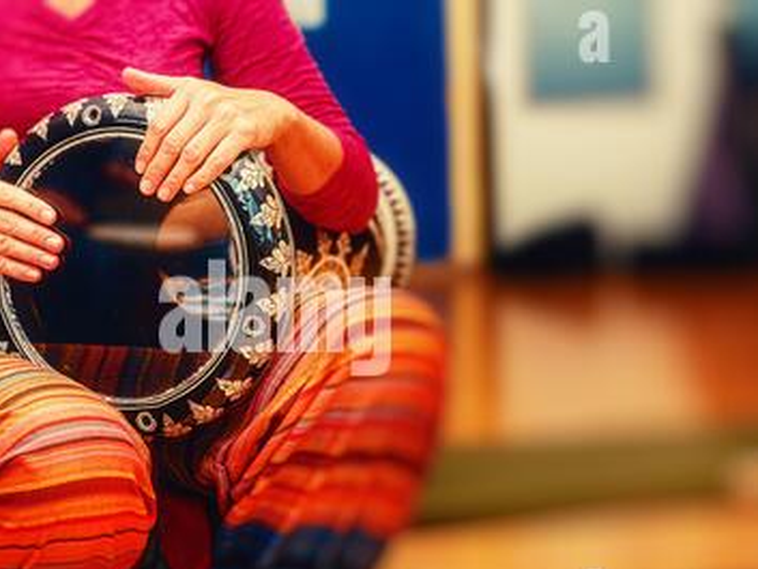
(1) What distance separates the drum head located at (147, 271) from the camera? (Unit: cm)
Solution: 157.2 cm
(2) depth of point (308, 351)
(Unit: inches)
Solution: 62.0 in
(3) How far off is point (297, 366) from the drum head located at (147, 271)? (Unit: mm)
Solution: 142 mm
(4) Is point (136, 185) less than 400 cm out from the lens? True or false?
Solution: true
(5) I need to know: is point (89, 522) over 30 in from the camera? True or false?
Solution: true
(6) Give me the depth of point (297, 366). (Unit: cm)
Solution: 157.3 cm
